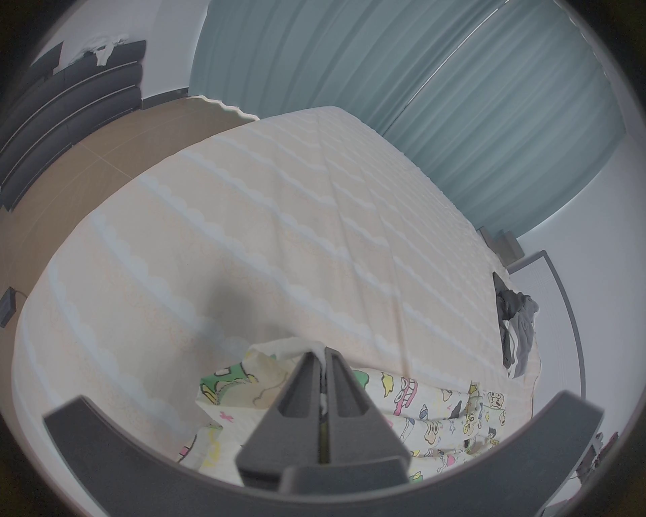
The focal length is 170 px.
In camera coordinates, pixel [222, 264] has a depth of 15cm.
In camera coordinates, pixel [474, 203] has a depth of 114cm.
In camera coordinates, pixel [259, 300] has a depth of 15cm.
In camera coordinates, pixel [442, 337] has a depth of 25cm.
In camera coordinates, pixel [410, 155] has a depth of 105cm.
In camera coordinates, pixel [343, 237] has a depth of 25cm.
